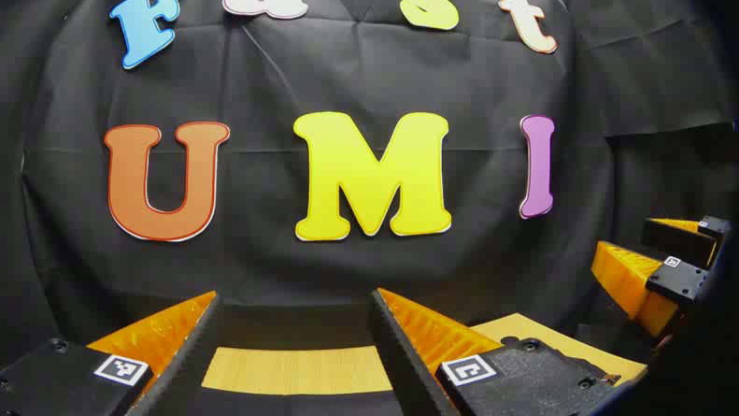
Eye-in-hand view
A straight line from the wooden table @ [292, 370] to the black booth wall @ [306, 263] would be 29.2 centimetres long.
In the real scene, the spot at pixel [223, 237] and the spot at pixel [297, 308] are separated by 26.1 centimetres, point to point.
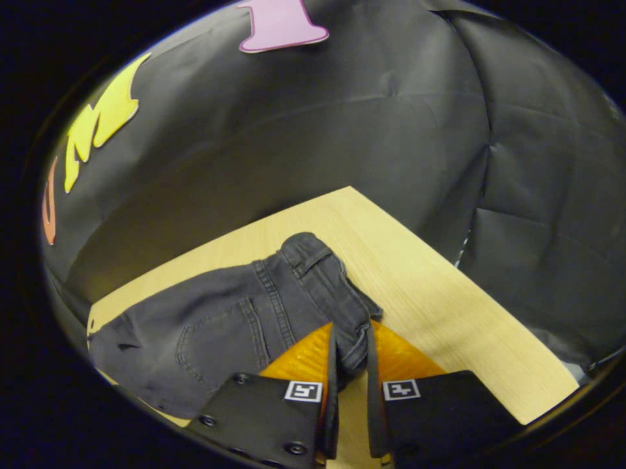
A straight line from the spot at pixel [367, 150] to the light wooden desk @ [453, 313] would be 32.5 centimetres long.
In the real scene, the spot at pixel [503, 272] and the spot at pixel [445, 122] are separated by 44.9 centimetres, point to point.
